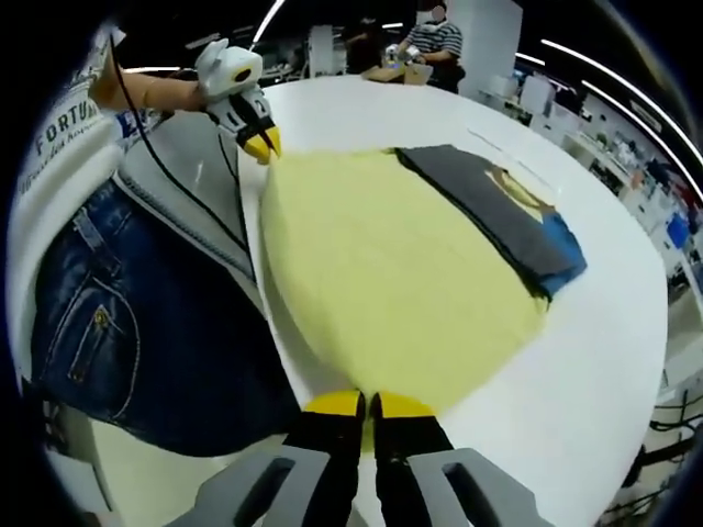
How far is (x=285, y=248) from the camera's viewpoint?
0.191 meters

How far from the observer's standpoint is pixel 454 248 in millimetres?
221

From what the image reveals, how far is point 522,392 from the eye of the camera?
0.145 m

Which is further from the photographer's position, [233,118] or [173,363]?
[233,118]

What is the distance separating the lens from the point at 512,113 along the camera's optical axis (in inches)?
71.99

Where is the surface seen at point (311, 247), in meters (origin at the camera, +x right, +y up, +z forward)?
(-0.046, 0.030, 0.198)

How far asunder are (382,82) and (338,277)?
143.9cm

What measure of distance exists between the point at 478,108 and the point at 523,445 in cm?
121.1

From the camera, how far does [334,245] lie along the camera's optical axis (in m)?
0.207

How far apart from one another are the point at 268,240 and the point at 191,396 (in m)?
0.168

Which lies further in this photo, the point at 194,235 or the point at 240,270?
the point at 240,270

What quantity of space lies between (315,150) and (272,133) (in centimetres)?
12.0

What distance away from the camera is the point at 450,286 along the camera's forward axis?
7.62 inches

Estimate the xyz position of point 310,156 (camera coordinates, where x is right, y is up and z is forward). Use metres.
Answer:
(-0.082, 0.191, 0.312)

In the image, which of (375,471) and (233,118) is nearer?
(375,471)

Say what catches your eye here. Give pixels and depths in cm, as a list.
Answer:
- yellow garment [385, 287]: 18.6 cm

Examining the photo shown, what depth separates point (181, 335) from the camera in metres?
0.157

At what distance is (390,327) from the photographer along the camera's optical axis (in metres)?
0.164
